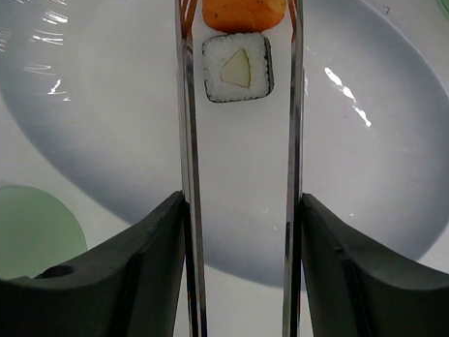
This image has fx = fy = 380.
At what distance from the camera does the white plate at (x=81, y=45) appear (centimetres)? The white plate has a depth from the camera of 25.5cm.
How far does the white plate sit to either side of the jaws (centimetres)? Measured sideways from the fingers, the position of the white plate is 11.4cm to the left.
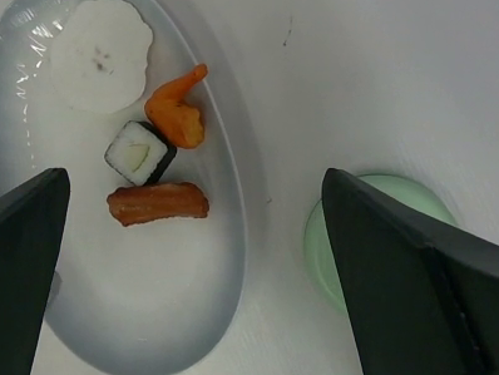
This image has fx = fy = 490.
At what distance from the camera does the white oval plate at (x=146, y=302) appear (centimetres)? The white oval plate has a depth from the camera of 38.5cm.
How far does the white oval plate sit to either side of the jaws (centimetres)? Measured sideways from the fingers, the position of the white oval plate is 4.0cm to the left.
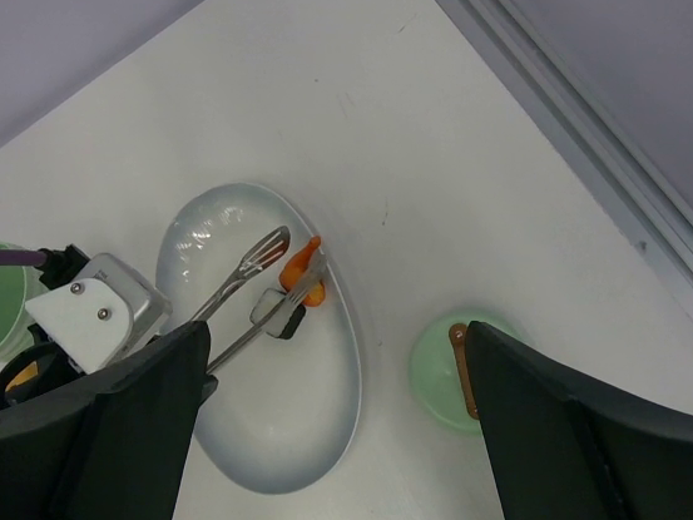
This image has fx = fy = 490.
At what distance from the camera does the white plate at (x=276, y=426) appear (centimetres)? The white plate has a depth from the camera of 47.3cm.
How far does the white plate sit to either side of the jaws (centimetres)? Measured sideways from the fingers, the position of the white plate is 6.0cm to the left.
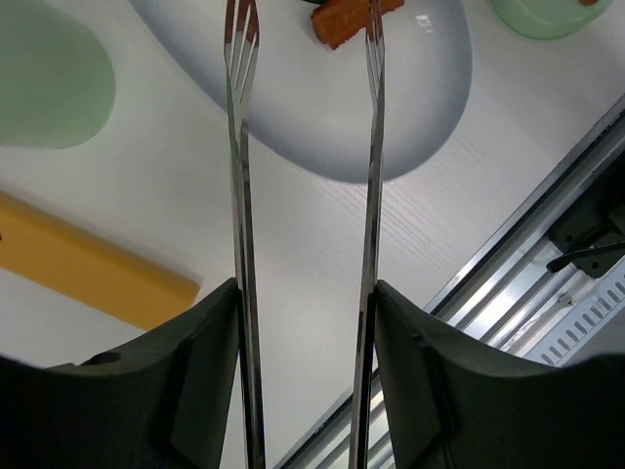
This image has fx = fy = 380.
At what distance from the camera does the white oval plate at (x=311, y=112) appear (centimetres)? The white oval plate has a depth from the camera of 31.2cm.
